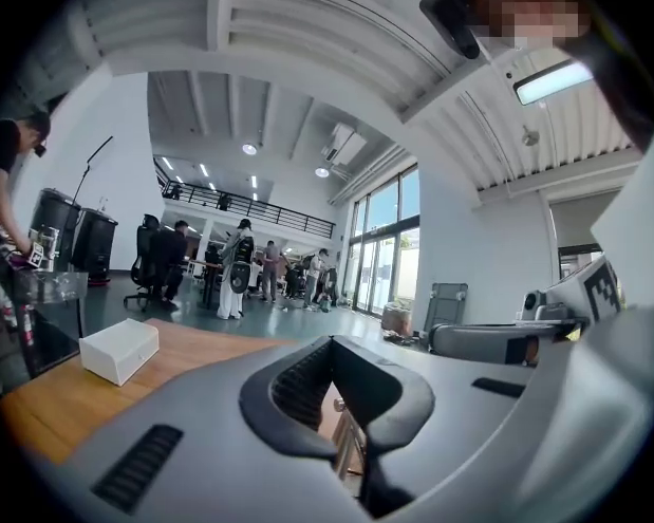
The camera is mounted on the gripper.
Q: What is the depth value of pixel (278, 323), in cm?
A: 263 cm
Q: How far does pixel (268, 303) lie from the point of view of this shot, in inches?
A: 154 in
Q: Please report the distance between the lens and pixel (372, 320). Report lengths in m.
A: 4.13 m
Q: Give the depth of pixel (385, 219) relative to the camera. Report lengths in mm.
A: 4956 mm
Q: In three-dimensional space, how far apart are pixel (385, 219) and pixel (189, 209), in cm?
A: 714 cm
